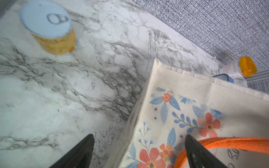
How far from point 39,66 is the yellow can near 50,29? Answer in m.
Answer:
My estimate is 0.082 metres.
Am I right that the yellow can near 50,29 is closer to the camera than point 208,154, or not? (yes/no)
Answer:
no
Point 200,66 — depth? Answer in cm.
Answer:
It's about 44.5 centimetres away.
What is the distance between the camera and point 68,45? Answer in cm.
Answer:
It's roughly 20.3 centimetres from the lens.
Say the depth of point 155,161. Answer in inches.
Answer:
Approximately 7.4 inches.
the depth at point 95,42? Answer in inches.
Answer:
It's 10.3 inches away.
